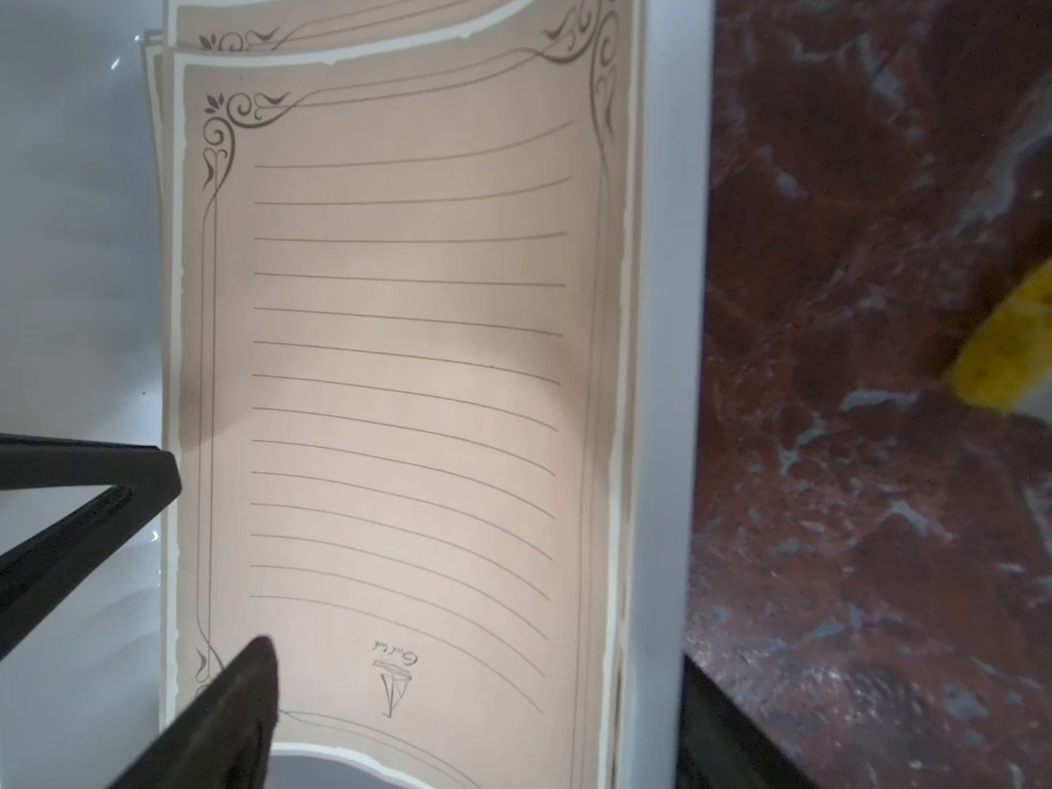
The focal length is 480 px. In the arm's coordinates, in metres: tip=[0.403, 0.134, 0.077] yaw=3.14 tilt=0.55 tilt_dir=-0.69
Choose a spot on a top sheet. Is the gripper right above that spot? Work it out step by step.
Top sheet: pixel (403, 369)
Going straight down, the gripper lands at: (539, 539)
Gap right in the image ~ -0.048 m
Gap up in the image ~ 0.047 m
Image right, in the arm's axes = (cos(yaw), sin(yaw)) = (cos(3.14), sin(3.14)) = (-1.000, 0.002)
Image up, in the arm's axes = (-sin(yaw), cos(yaw)) = (-0.002, -1.000)
Move = gap right * image right + gap up * image up = -0.048 * (-1.000, 0.002) + 0.047 * (-0.002, -1.000) = (0.048, -0.047) m
New position = tip + move = (0.403, 0.134) + (0.048, -0.047) = (0.451, 0.087) m
Distance to move = sqrt(0.048**2 + (-0.047)**2) = 0.067 m
Lined up (within 0.02 m)? 0.067 >= 0.02, so no
